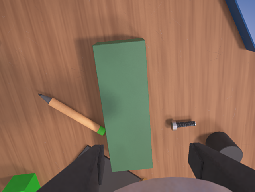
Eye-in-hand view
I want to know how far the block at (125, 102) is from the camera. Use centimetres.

Its depth is about 23.1 centimetres.

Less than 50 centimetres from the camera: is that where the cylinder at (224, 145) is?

yes

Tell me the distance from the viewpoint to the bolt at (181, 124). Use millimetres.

Somewhere near 273 millimetres.

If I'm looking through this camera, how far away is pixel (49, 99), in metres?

Around 0.259 metres.

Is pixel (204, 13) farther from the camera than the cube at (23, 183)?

no

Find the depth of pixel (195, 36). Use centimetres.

Pixel (195, 36) sits about 24.1 centimetres away.

